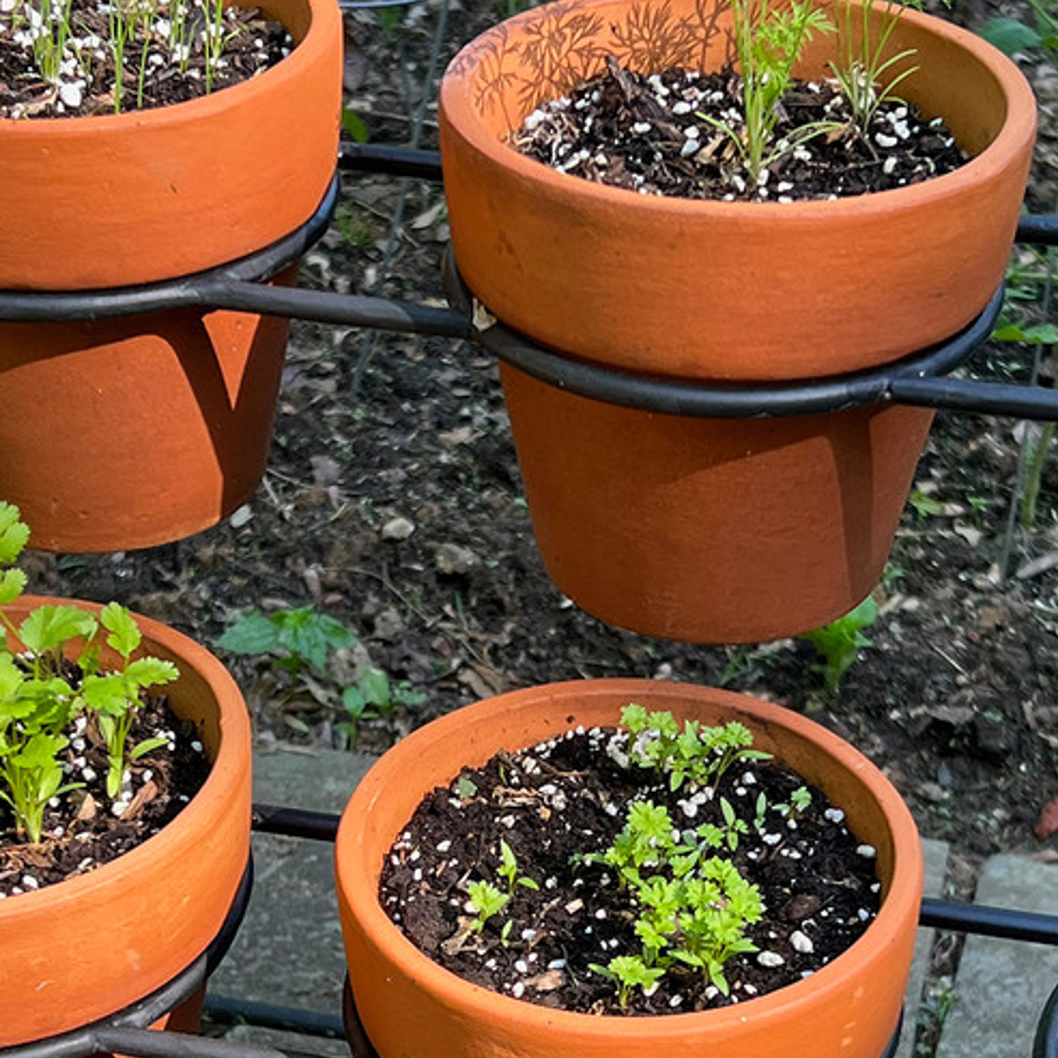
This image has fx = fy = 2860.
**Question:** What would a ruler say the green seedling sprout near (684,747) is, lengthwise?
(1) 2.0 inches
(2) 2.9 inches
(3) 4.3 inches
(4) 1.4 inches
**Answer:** 1

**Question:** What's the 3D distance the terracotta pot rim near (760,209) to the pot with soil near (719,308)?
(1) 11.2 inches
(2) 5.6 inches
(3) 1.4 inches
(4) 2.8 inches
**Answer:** 3

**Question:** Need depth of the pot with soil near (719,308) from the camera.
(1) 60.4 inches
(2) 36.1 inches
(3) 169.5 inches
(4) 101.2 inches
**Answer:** 2

